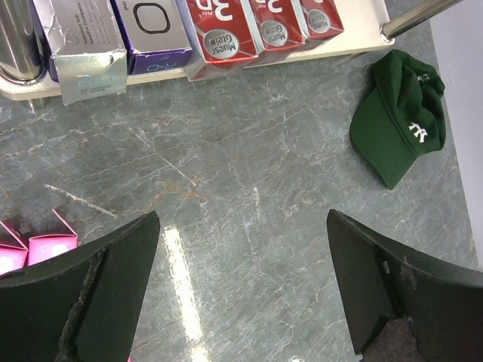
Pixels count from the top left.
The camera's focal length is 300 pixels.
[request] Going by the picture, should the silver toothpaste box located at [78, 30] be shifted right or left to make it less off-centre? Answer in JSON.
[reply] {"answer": "right"}
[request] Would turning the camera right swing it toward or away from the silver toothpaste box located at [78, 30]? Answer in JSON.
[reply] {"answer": "away from"}
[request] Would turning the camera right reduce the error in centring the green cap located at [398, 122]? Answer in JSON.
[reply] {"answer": "yes"}
